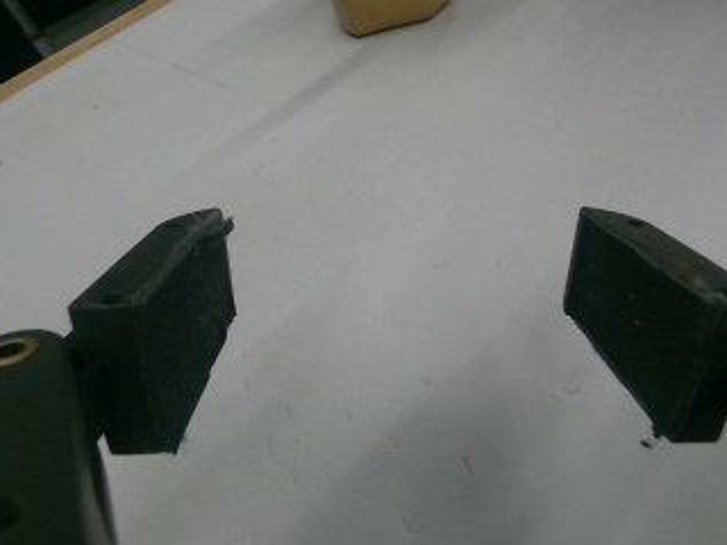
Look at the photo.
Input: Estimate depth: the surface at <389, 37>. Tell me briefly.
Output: Its depth is about 32.7 cm.
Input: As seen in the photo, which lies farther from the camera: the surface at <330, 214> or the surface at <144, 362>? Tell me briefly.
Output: The surface at <330, 214> is farther.
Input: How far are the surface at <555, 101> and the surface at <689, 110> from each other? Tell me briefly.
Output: About 6.2 cm apart.
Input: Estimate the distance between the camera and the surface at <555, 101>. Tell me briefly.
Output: Maybe 25.6 cm.
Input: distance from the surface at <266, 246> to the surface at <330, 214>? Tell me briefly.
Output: About 3.4 cm, straight-line.
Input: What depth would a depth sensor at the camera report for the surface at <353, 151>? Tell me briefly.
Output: 26.8 cm, roughly.
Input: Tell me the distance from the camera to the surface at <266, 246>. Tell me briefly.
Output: Maybe 23.8 cm.
